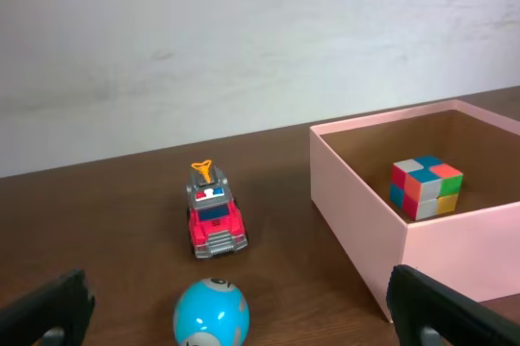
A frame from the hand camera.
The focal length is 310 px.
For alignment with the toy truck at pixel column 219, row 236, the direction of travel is left.
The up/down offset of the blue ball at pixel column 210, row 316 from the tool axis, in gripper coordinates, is 11.9 centimeters down.
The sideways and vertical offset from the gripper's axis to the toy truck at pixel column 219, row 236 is 2.4 centimeters left and 13.1 centimeters down.
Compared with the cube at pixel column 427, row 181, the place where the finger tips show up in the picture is lower.
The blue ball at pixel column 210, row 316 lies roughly 14.9 centimeters from the fingertips.
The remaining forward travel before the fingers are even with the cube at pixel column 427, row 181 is 22.2 centimeters.
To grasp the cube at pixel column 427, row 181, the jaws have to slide right.
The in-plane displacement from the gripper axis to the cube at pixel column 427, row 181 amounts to 19.6 centimeters right and 7.9 centimeters down.
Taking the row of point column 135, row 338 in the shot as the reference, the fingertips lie above it.
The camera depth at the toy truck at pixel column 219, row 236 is 32.7 centimeters.
